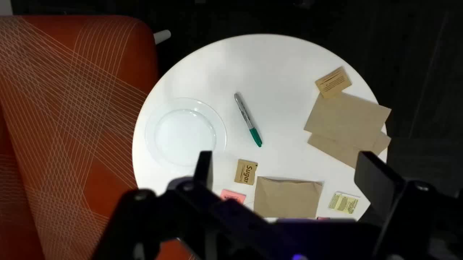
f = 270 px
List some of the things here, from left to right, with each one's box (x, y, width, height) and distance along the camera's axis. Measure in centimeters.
- orange chair: [0, 16, 158, 244]; 85.1 cm
- clear plate: [145, 98, 82, 76]; 60.6 cm
- green marker pen: [234, 92, 28, 55]; 59.6 cm
- brown sugar packet: [234, 159, 24, 26]; 64.3 cm
- brown paper envelope: [254, 177, 68, 41]; 66.5 cm
- brown paper envelope: [304, 92, 87, 58]; 59.5 cm
- brown paper envelope: [308, 132, 83, 36]; 62.4 cm
- brown sugar packet: [315, 66, 37, 32]; 56.4 cm
- yellow sweetener packet: [328, 192, 30, 22]; 66.8 cm

